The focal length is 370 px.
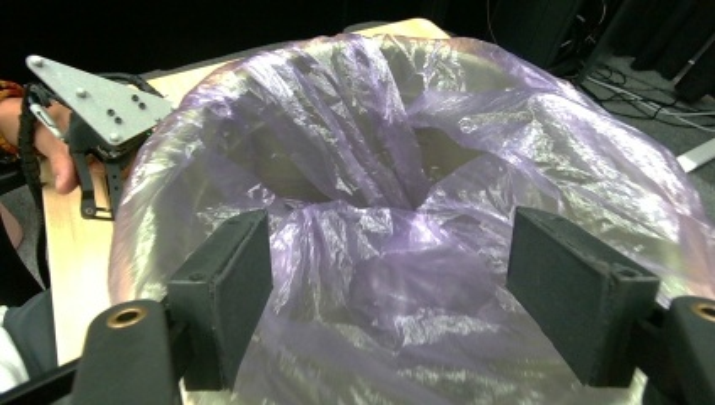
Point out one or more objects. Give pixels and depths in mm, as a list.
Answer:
- crumpled bag (405,169): 239 mm

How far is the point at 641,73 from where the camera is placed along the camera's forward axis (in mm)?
1744

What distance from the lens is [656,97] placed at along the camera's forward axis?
1.639m

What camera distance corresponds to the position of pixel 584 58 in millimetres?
1605

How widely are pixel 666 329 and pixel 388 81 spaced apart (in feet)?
0.599

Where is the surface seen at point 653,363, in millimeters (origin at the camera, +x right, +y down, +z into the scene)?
(51, 28, 63)

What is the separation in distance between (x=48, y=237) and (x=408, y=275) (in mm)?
369

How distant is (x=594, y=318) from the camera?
0.069m

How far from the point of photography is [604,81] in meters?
1.666

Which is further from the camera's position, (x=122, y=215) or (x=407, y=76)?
(x=407, y=76)

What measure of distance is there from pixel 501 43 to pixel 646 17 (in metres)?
0.721

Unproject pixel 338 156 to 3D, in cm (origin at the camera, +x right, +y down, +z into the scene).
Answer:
(-1.1, -2.7, 21.8)

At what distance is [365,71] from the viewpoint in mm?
213

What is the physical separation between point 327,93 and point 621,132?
0.465 ft

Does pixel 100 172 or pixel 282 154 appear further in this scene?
pixel 100 172

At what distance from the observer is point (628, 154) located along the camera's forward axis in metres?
0.135

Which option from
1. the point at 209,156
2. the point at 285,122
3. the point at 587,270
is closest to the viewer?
the point at 587,270

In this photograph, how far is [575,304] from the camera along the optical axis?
74 mm
